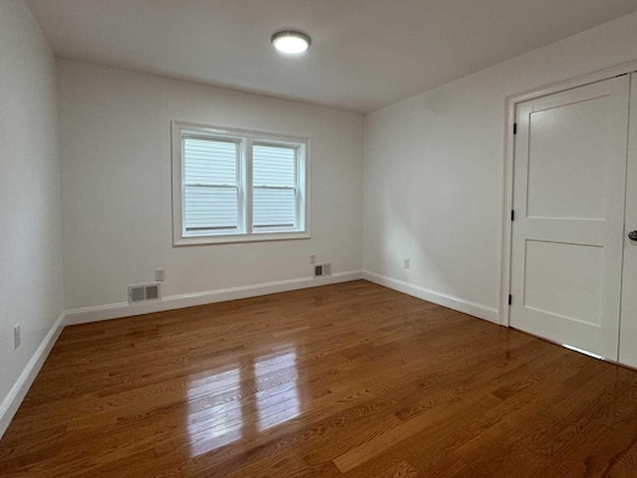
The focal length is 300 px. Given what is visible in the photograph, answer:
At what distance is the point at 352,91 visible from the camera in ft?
11.8

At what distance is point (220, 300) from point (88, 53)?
2793mm

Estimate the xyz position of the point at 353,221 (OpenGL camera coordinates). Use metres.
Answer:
(0.55, 0.29, -4.67)

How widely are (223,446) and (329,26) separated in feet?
9.05

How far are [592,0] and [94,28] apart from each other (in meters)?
3.58

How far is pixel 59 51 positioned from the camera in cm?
264

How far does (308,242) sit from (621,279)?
10.3ft

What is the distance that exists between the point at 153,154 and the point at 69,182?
79 centimetres

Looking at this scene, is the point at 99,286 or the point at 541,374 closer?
the point at 541,374

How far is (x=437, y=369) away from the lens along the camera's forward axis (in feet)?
7.35

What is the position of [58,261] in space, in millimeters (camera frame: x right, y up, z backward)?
(-2345, -183, -2785)

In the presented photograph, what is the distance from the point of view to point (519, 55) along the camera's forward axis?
104 inches

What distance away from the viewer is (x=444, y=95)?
132 inches

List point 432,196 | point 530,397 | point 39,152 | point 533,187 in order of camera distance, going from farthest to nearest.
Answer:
point 432,196 > point 533,187 > point 39,152 > point 530,397

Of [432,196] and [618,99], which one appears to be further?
[432,196]

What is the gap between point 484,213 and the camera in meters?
3.07

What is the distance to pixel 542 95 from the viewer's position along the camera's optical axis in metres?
2.55

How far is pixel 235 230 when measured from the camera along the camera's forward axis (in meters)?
3.85

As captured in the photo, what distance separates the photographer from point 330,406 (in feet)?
6.02

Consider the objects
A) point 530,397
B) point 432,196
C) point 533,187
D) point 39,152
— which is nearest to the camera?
point 530,397

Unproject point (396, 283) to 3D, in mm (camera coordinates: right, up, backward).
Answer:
(1069, -578, -4204)

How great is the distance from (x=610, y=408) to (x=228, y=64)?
383cm

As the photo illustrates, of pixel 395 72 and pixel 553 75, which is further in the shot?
pixel 395 72
